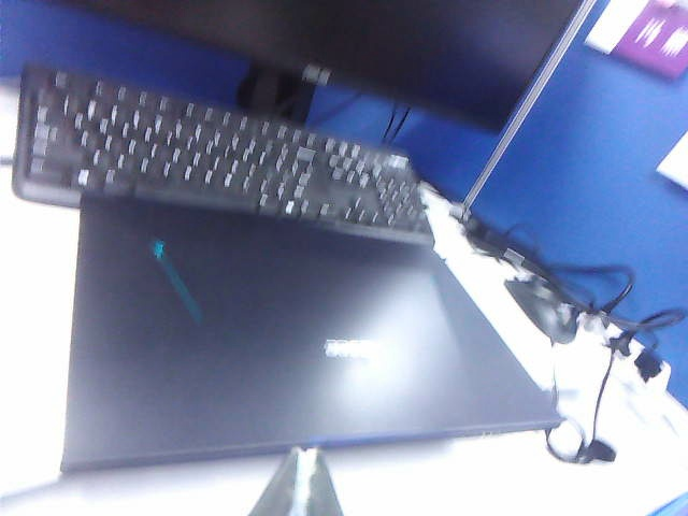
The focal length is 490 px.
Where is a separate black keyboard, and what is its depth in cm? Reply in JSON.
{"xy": [99, 137], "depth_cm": 42.6}
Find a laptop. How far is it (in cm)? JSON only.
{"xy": [234, 333], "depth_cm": 31.8}
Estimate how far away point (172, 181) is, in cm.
44.1
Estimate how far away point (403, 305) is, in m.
0.433
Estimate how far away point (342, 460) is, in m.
0.315
